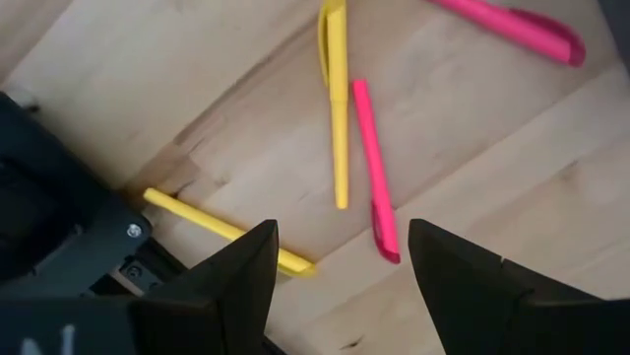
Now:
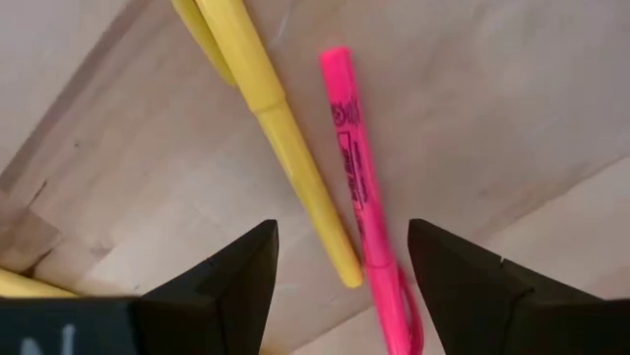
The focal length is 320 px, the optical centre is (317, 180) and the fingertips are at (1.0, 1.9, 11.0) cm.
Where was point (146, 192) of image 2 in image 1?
[256, 149]
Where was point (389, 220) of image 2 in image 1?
[385, 166]
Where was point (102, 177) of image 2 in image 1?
[235, 139]
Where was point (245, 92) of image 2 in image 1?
[332, 91]
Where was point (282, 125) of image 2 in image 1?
[341, 112]
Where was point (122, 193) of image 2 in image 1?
[243, 148]
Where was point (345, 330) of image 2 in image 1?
[355, 243]
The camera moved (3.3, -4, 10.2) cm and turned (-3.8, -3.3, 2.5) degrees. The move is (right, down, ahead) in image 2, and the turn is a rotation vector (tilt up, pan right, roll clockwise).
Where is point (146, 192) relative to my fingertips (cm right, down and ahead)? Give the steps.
Match in image 1: (256, 149)
Lens distortion: small
With the camera's turn undone = (256, 149) rotated by (3.8, 3.3, -2.5) degrees = (273, 130)
Parallax in x = 273 − 146 = 127 px
Pixels from centre = 273 − 317 = -44 px
Depth = (focal length × move right − pixels from centre × move ahead) / parallax = (320 × 3.3 − (-44) × 10.2) / 127 = (1056 − (-448.8)) / 127 = 1504.8 / 127 = 11.8 cm
Right of the camera = (x − centre x) × depth / focal length = (146 − 317) × 11.8 / 320 = -6.3 cm
Down from the camera = (y − centre y) × depth / focal length = (192 − 180) × 11.8 / 320 = 0.4 cm
From the fingertips = (right, down, depth) − fingertips = (-6.3, 0.4, 11.8) − (1.0, 1.9, 11.0) = (-7.3, -1.5, 0.8) cm
Is that point where the fingertips would close? no
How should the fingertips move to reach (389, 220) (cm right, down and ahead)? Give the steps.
Match in image 1: (385, 166)
Lens distortion: small
With the camera's turn undone = (385, 166) rotated by (3.8, 3.3, -2.5) degrees = (404, 141)
Parallax in y = 141 − 220 = -79 px
Pixels from centre = 141 − 180 = -39 px
Depth = (focal length × move down − pixels from centre × move ahead) / parallax = (320 × (-4) − (-39) × 10.2) / (-79) = (-1280 − (-397.8)) / (-79) = -882.2 / (-79) = 11.2 cm
Right of the camera = (x − centre x) × depth / focal length = (389 − 317) × 11.2 / 320 = 2.5 cm
Down from the camera = (y − centre y) × depth / focal length = (220 − 180) × 11.2 / 320 = 1.4 cm
From the fingertips = (right, down, depth) − fingertips = (2.5, 1.4, 11.2) − (1.0, 1.9, 11.0) = (1.5, -0.5, 0.2) cm
Is that point where the fingertips would close? yes
